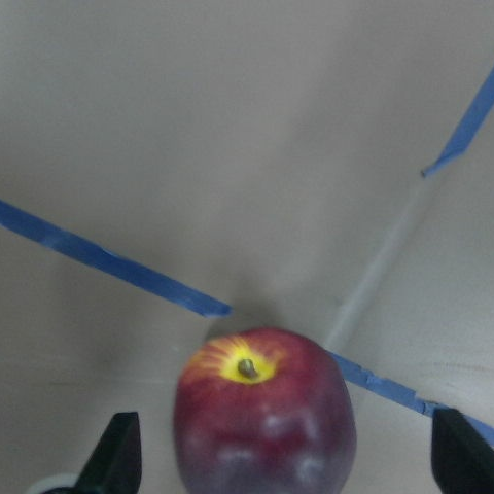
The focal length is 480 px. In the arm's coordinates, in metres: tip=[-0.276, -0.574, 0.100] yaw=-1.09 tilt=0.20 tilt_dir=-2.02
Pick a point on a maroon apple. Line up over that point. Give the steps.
Maroon apple: at (271, 409)
Where the gripper would land: (247, 310)
Error right in the picture ≈ 0.002 m
Error up in the picture ≈ -0.019 m
Picture right, in the arm's axes = (cos(yaw), sin(yaw)) = (cos(-1.09), sin(-1.09)) = (0.462, -0.887)
Picture up, in the arm's axes = (-sin(yaw), cos(yaw)) = (0.887, 0.462)
Move = error right × picture right + error up × picture up = 0.002 × (0.462, -0.887) + (-0.019) × (0.887, 0.462) = (-0.016, -0.011) m
Goal = tip + move = (-0.276, -0.574) + (-0.016, -0.011) = (-0.292, -0.585) m
Length of the move = √((-0.016)² + (-0.011)²) = 0.019 m
Lined up already (within 0.02 m)? 0.019 < 0.02, so yes
